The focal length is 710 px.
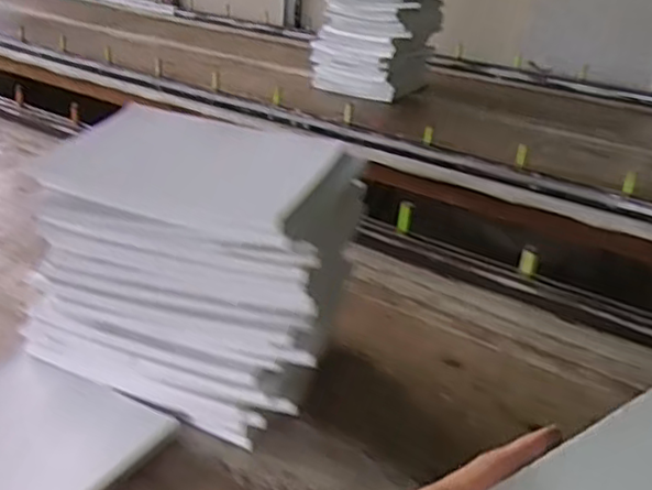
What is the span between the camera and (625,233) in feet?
3.967

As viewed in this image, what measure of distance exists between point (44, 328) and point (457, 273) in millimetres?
581

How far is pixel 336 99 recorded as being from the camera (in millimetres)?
1880

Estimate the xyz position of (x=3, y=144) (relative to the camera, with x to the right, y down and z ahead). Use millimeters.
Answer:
(-645, -200, 1371)

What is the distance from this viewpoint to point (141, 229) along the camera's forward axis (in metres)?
0.649

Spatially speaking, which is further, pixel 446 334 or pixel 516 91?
pixel 516 91

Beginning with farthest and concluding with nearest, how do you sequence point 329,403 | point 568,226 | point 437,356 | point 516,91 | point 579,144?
1. point 516,91
2. point 579,144
3. point 568,226
4. point 437,356
5. point 329,403

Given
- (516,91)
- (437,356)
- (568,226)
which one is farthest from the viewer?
(516,91)

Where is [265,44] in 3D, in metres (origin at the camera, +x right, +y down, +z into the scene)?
(-0.216, -0.706, 2.463)

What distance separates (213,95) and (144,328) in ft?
3.631

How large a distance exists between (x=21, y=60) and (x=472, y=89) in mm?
1299

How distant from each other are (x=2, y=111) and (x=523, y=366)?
4.138ft

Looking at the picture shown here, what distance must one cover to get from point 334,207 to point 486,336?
30.7 centimetres

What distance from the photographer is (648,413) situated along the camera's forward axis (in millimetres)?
350

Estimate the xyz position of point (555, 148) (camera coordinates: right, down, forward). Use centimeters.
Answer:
(49.3, -21.1, 157.0)

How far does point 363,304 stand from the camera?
93.1cm

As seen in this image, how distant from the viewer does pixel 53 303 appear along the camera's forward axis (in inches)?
28.19

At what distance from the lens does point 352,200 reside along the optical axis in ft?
2.520

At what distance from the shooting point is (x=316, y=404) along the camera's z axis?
77.4 centimetres

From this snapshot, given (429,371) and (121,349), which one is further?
(429,371)

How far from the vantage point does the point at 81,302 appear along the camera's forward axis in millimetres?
691

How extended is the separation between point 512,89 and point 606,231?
3.196 ft
